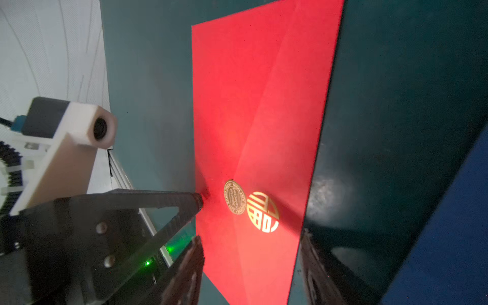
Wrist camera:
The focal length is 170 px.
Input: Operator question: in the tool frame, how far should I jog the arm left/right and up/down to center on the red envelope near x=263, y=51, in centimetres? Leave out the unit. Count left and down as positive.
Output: (-0.7, -9.1)
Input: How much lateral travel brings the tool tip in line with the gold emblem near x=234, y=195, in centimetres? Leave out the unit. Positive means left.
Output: 1.1
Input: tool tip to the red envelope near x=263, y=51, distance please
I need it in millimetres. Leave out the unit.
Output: 100
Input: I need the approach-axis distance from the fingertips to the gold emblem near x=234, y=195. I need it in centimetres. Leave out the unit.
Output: 3.8
